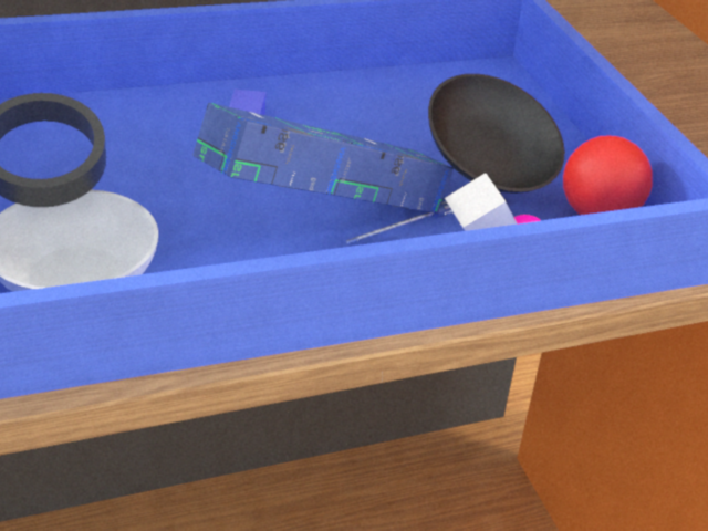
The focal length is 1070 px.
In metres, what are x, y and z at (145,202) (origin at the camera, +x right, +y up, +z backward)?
(-0.168, 0.051, -0.866)

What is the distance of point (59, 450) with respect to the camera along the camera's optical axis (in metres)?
1.627

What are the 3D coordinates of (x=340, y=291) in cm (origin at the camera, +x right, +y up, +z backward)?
(-0.9, -1.8, -72.2)

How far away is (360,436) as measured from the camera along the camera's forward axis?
6.010 ft

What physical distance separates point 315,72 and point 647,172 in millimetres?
365

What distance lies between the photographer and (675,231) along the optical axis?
0.786 meters

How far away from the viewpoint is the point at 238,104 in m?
0.958

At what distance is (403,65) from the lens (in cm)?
108.6

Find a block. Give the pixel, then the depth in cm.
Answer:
(480,206), 79.0 cm

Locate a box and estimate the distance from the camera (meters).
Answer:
[319,160], 0.763 meters

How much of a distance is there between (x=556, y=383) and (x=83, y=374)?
1088 millimetres

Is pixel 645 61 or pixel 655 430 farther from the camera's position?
pixel 655 430

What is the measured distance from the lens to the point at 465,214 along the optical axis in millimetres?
792

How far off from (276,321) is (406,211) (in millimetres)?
204

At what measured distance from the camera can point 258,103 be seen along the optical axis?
0.962 m

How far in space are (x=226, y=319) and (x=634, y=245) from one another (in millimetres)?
305

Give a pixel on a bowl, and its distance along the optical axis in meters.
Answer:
[496, 133], 0.910 meters

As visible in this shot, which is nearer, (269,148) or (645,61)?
(269,148)

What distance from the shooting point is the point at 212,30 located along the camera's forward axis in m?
1.001
